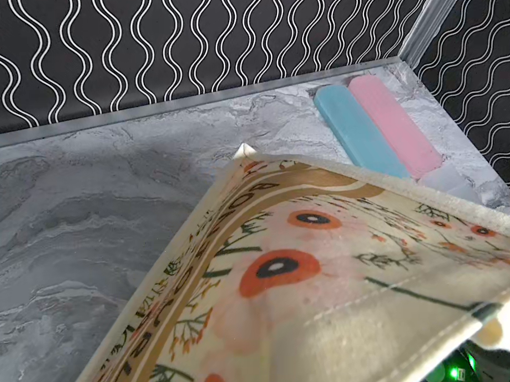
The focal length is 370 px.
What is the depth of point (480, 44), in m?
0.713
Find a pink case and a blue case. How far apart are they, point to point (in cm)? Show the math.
Pink case: at (394, 128), depth ≈ 66.7 cm
Blue case: at (358, 134), depth ≈ 64.4 cm
Gap in the image plane ≈ 7.1 cm
Depth gap = 66.7 − 64.4 = 2.3 cm
Total distance = √(gap in the image plane² + depth gap²) = √(7.1² + 2.3²) = 7.5 cm
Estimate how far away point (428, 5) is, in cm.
74.2
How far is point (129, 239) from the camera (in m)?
0.454
